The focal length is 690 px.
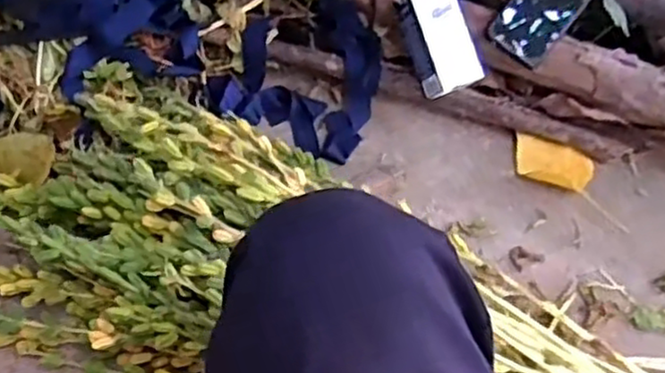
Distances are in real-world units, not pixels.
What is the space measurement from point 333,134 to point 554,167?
26.3 cm

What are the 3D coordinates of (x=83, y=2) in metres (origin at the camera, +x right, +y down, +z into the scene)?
(-0.278, -0.206, 0.751)

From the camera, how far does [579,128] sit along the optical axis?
3.009 feet

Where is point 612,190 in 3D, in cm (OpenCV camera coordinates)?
(31.5, 1.2, 92.2)

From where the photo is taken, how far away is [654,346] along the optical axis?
33.75 inches

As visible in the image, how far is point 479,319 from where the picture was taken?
386mm

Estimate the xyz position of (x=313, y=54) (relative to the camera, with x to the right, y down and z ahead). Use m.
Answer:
(-0.030, -0.153, 0.849)

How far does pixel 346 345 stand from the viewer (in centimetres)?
32.6

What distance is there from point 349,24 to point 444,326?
23.63 inches

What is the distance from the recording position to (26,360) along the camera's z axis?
68.0 centimetres

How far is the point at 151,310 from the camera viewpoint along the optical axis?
63.1 centimetres

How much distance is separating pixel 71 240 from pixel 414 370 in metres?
0.408

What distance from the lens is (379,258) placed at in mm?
335

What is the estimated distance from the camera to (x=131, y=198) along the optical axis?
0.665 meters

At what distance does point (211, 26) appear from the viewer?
2.679ft
